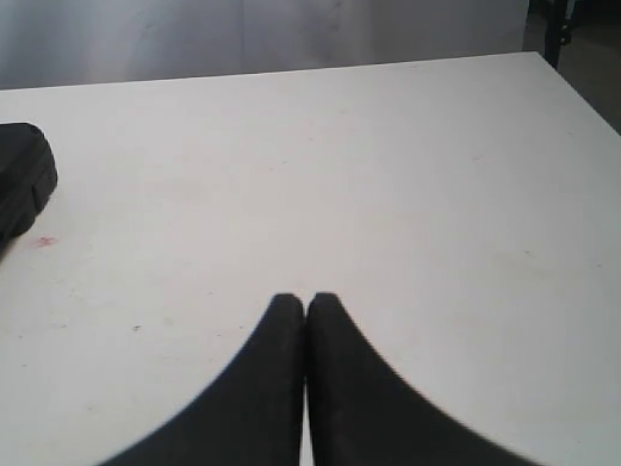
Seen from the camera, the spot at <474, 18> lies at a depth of 0.811 meters.
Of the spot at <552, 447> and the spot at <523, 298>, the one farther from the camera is the spot at <523, 298>.
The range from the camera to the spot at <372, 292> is 0.381 meters.
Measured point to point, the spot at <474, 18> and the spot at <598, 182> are 0.427 meters apart.
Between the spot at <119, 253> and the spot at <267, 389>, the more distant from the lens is the spot at <119, 253>.
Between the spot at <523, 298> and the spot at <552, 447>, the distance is 0.102 meters.
